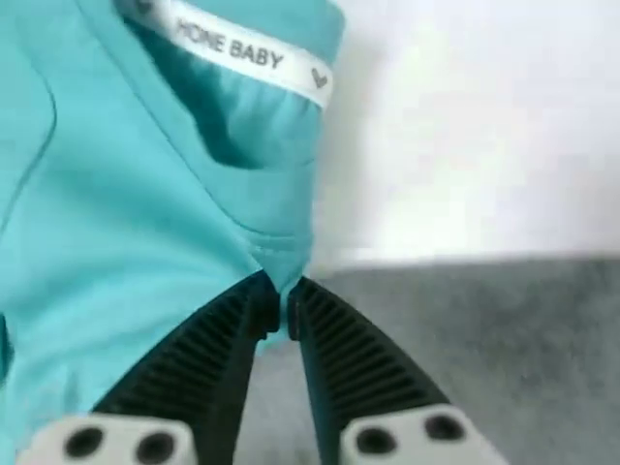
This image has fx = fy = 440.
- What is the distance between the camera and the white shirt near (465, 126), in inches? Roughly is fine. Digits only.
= 6
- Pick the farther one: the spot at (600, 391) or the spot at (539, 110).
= spot at (600, 391)
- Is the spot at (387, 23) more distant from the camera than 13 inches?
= No.
